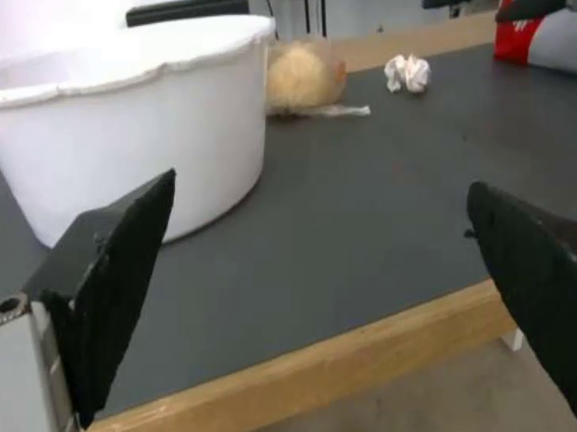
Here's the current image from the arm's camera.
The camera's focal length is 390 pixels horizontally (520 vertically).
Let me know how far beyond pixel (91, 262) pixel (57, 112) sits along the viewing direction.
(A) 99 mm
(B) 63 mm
(A)
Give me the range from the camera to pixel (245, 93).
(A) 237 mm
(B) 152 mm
(A)
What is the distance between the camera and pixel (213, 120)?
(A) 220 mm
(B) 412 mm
(A)
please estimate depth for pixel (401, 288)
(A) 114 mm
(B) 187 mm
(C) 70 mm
(B)
